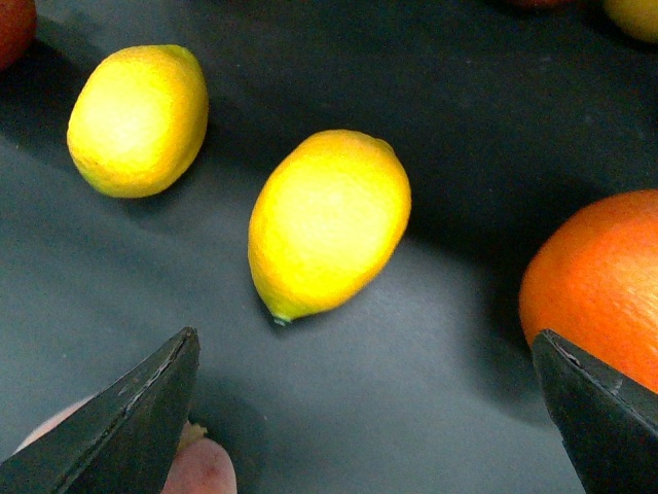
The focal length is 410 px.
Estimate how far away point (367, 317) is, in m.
0.20
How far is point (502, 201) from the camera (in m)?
0.22
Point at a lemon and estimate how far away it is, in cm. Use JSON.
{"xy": [329, 220], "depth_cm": 15.2}
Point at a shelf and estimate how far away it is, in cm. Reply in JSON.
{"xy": [463, 93], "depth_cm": 24.0}
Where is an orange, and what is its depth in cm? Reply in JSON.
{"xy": [596, 289], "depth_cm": 13.5}
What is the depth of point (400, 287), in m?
0.20
